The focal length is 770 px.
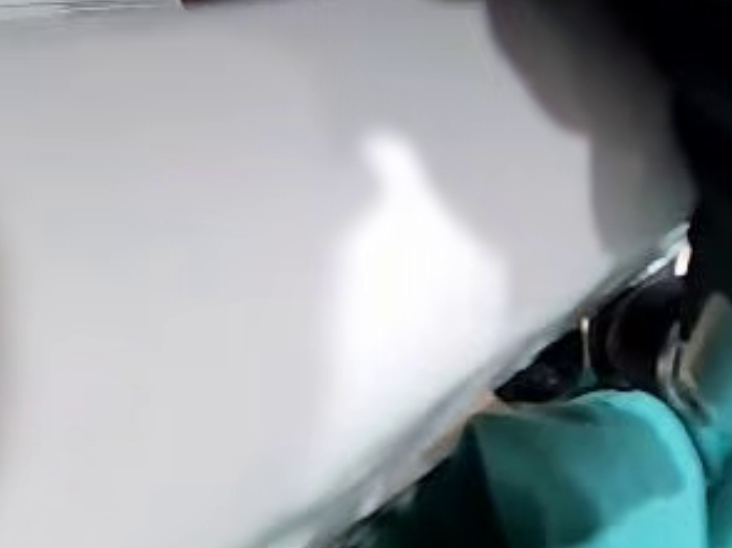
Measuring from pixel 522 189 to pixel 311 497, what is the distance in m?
0.031

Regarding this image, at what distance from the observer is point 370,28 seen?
0.063 metres

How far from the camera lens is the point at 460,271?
0.065 metres

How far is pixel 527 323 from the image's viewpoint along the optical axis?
0.226 ft

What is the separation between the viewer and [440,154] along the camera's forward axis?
0.064 meters

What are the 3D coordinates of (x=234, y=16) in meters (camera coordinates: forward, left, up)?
(0.059, 0.009, 0.019)

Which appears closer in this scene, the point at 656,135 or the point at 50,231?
the point at 50,231

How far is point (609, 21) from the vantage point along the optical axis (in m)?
0.069

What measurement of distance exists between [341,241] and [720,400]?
5.7 cm

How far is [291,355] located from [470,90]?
27 mm

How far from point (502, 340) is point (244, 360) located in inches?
0.92

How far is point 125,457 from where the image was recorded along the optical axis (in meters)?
0.053

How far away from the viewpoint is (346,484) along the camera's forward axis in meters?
0.068

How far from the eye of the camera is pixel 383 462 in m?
0.072

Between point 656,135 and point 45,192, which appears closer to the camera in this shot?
point 45,192

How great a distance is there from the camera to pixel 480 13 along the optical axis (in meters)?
0.066

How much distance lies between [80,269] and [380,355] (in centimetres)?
2.2

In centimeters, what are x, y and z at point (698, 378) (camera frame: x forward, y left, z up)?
(8.6, -3.8, -1.2)

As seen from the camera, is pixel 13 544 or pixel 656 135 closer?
pixel 13 544

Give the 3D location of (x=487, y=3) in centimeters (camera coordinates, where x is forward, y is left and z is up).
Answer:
(6.6, -1.1, 2.4)

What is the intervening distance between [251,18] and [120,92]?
0.037 ft
